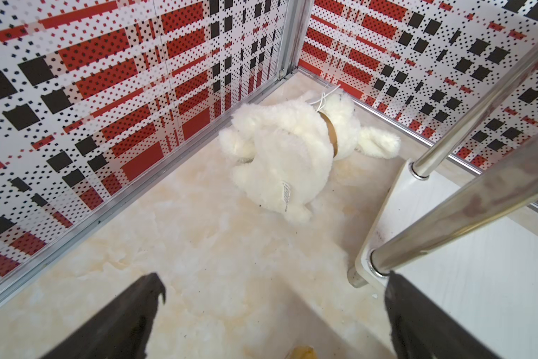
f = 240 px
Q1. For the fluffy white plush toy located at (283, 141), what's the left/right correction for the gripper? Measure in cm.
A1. 1.7 right

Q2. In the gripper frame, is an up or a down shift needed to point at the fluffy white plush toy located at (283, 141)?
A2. down

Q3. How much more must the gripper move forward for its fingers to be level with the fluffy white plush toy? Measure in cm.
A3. 19.3

